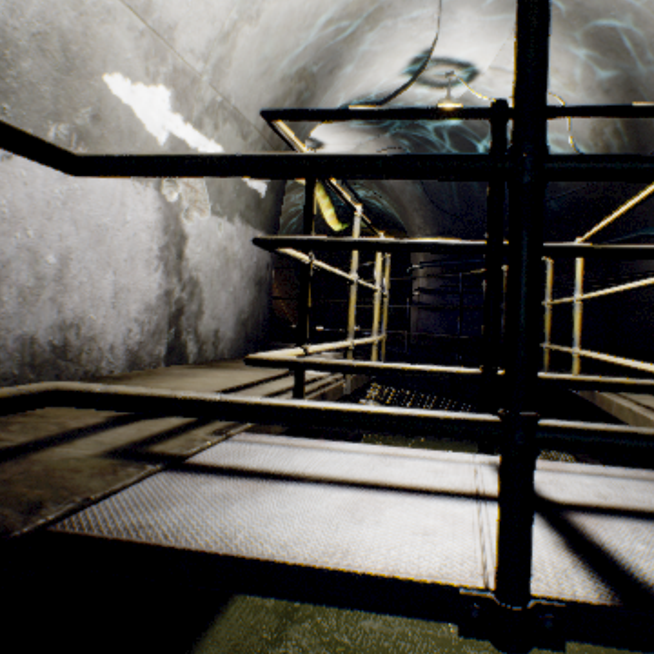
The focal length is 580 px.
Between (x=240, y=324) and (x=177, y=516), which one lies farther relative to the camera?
(x=240, y=324)

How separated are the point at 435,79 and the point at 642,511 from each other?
7253mm

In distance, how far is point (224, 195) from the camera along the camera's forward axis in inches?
206

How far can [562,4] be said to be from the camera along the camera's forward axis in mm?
5573

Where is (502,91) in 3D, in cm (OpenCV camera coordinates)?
(246, -330, 777)

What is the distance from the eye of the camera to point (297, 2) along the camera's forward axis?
493cm

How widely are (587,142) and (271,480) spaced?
7.30 meters

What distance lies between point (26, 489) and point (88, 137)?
8.30 ft

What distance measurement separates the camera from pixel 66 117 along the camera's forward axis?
3162 millimetres

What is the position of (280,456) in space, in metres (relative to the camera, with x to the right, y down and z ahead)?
(-0.14, 0.40, 1.89)

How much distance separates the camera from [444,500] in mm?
1505

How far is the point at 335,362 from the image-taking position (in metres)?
2.18

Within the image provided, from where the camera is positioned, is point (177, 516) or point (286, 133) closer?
point (177, 516)

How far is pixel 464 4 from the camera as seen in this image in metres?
5.71

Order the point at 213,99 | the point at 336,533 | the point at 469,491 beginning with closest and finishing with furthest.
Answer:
the point at 336,533, the point at 469,491, the point at 213,99

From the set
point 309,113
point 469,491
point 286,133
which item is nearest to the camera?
point 469,491

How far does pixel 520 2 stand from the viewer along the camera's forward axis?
0.97 m

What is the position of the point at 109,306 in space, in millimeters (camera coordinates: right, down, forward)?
(-1360, -147, 3748)

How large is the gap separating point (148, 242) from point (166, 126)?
851 millimetres

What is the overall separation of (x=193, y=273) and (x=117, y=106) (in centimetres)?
157

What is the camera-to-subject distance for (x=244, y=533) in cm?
123

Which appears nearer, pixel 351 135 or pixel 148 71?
pixel 148 71

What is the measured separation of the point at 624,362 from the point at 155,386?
109 inches
